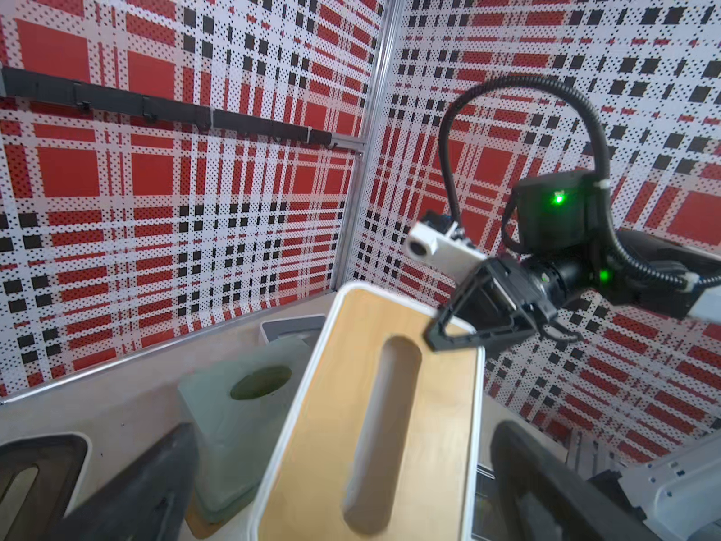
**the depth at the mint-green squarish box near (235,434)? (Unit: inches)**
Approximately 11.8in

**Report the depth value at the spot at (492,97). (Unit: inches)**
Approximately 27.7in

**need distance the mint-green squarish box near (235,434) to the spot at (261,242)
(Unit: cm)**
Approximately 55.5cm

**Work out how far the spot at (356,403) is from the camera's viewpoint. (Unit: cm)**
Approximately 20.8cm

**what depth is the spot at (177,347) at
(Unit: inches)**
Approximately 25.2in

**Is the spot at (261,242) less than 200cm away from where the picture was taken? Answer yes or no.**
Yes

